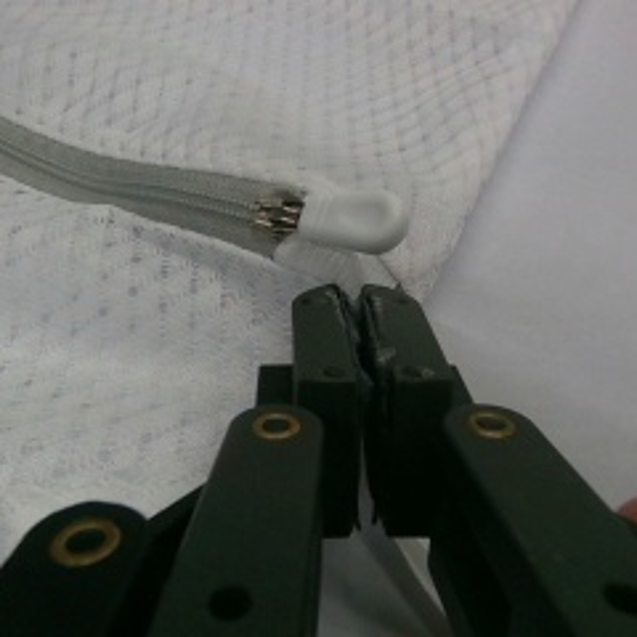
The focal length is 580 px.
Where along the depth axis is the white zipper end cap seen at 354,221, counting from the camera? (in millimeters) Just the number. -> 99
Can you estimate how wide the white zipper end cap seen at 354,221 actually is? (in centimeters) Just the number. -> 1.0
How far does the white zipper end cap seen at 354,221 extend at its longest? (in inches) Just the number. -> 0.8
